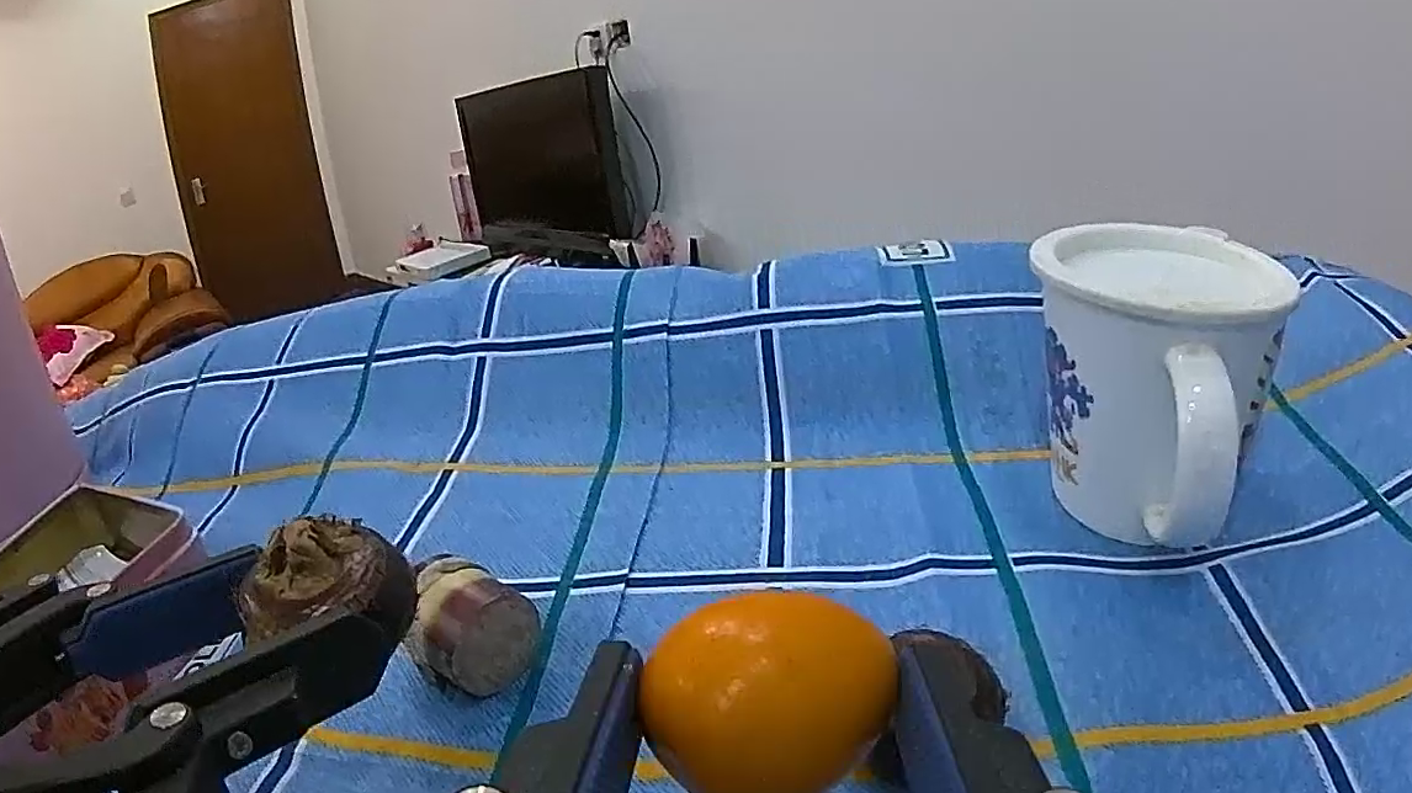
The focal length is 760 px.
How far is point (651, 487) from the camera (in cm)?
31.2
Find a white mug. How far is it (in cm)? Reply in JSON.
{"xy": [1162, 326], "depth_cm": 20.2}
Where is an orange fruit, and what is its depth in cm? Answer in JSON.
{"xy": [765, 693], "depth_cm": 10.4}
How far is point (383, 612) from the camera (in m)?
0.135
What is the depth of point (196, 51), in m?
2.765
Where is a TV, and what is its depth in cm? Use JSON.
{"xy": [540, 138], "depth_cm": 180.7}
